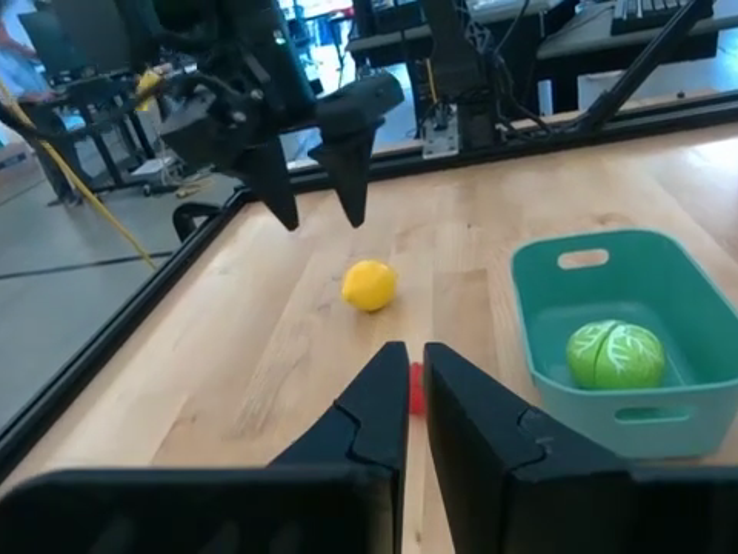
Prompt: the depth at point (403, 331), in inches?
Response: 15.4 in

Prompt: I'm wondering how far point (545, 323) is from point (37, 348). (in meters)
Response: 2.411 m

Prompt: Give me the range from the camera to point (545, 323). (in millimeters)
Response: 356 mm

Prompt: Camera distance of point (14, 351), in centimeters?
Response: 218.0 cm

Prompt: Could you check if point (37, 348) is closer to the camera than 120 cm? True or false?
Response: False

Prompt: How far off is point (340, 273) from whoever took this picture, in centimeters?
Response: 49.6 cm

